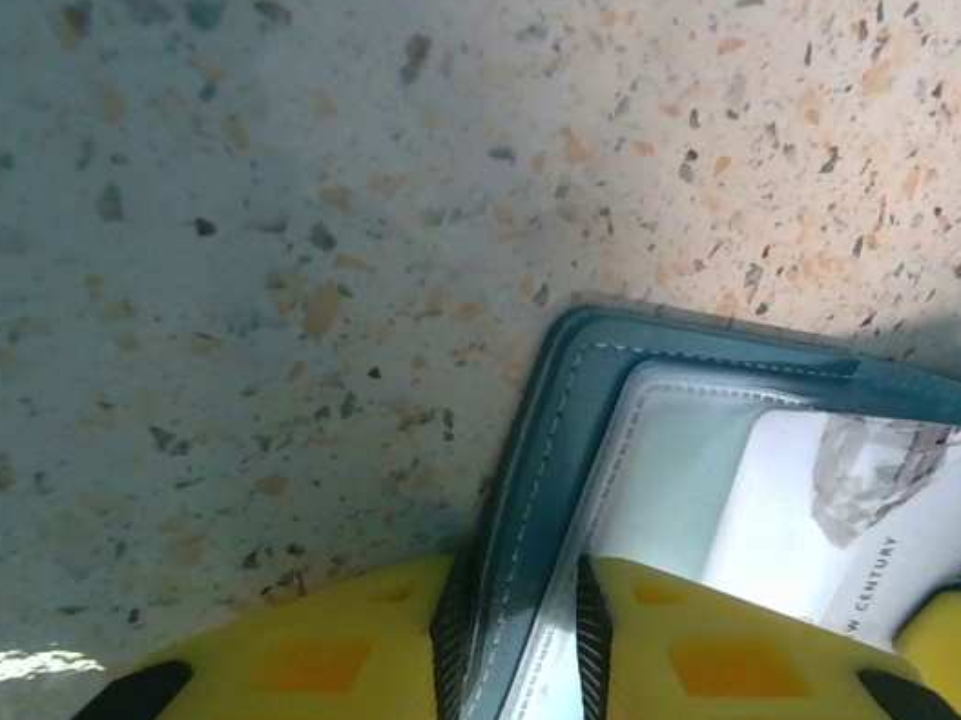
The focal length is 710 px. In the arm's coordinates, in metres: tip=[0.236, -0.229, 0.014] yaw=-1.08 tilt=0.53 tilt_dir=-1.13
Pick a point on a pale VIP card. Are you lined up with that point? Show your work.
Pale VIP card: at (854, 514)
Going straight down, the gripper lands at: (521, 591)
Offset right in the picture ≈ 0.054 m
Offset up in the picture ≈ -0.004 m
Picture right, in the arm's axes = (cos(yaw), sin(yaw)) = (cos(-1.08), sin(-1.08)) = (0.471, -0.882)
Picture up, in the arm's axes = (-sin(yaw), cos(yaw)) = (0.882, 0.471)
Move = offset right · picture right + offset up · picture up = 0.054 · (0.471, -0.882) + (-0.004) · (0.882, 0.471) = (0.022, -0.050) m
Goal = tip + move = (0.236, -0.229) + (0.022, -0.050) = (0.258, -0.279) m
Length of the move = √(0.022² + (-0.050)²) = 0.055 m
Lined up (within 0.02 m)? 0.055 ≥ 0.02, so no
